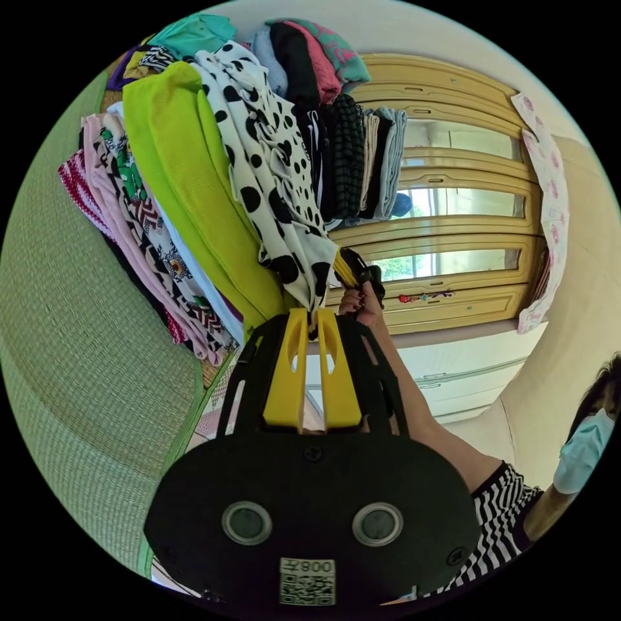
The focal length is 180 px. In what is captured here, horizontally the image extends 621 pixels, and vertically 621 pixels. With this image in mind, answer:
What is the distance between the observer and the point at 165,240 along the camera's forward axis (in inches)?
11.99
